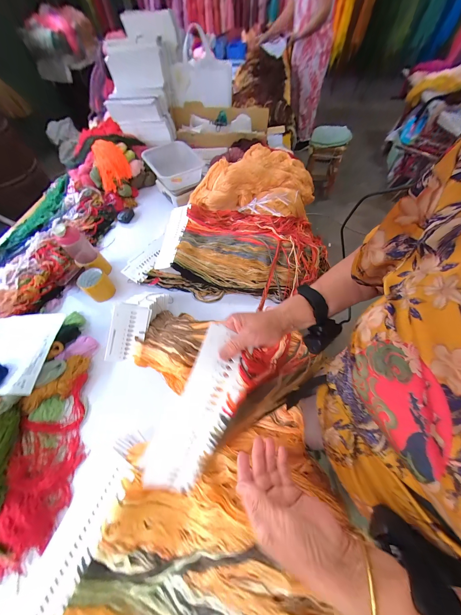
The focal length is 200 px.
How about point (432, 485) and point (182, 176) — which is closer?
point (432, 485)

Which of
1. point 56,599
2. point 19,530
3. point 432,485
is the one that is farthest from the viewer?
point 19,530

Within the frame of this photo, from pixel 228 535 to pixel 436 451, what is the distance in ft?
1.145

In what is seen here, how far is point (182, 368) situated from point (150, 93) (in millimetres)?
1388

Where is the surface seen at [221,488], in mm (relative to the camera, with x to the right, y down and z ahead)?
(-16, 323, 364)

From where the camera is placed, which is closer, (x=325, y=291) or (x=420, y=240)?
(x=420, y=240)

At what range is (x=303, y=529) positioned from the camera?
7.80 inches

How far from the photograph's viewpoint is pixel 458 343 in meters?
0.154

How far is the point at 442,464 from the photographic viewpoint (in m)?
0.148

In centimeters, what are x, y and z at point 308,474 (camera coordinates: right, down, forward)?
(15.7, 33.4, 40.9)

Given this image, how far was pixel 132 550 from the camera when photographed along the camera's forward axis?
31.9 cm

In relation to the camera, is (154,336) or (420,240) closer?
(420,240)

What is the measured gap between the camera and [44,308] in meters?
0.672

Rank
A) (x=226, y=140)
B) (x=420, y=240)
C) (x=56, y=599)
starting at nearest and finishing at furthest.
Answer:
(x=420, y=240) → (x=56, y=599) → (x=226, y=140)

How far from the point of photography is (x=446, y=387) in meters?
0.152

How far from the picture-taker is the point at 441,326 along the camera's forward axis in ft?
0.530

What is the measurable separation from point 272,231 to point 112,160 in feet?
2.627

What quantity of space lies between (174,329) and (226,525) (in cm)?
37.3

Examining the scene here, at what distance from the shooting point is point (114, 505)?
326mm

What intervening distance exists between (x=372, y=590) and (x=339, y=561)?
0.101ft

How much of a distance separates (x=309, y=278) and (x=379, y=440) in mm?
500

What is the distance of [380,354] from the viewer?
0.681 feet

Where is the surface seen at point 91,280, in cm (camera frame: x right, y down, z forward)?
(-46.2, -9.1, 67.9)
